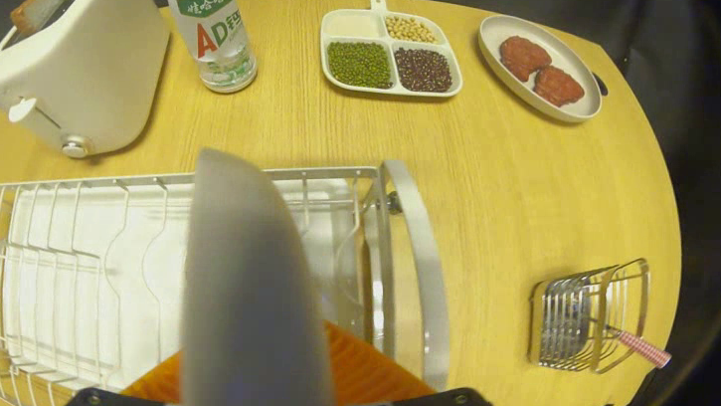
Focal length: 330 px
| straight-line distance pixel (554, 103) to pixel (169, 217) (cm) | 44.2 |
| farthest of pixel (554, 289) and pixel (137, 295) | pixel (554, 289) |
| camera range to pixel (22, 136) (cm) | 24.2 |
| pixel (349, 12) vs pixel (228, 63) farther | pixel (349, 12) |
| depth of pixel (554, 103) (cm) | 33.4 |
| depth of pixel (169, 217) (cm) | 23.5 |
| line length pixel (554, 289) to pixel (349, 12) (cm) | 41.1 |
